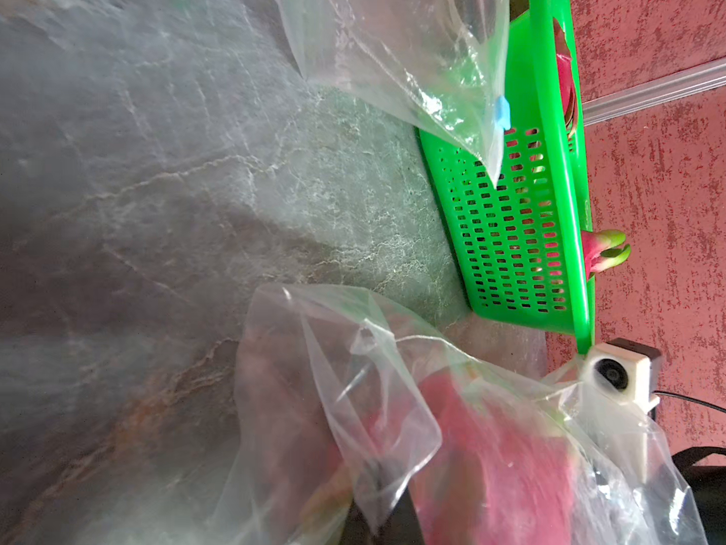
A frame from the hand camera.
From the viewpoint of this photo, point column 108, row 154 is 9.8 cm away.
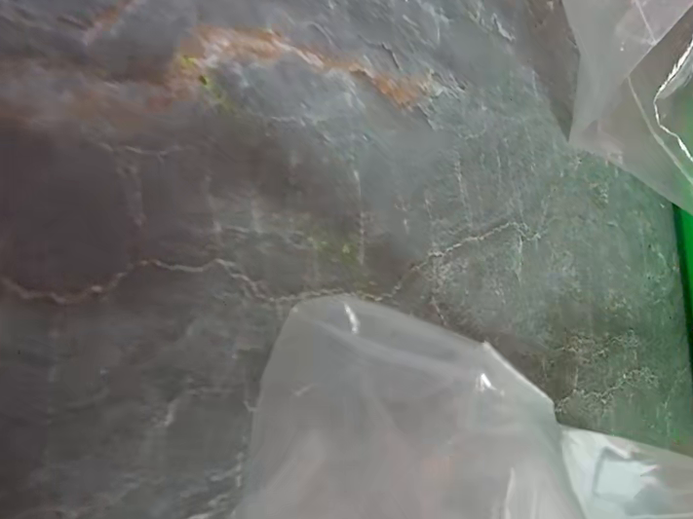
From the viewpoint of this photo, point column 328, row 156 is 16.6 cm away.
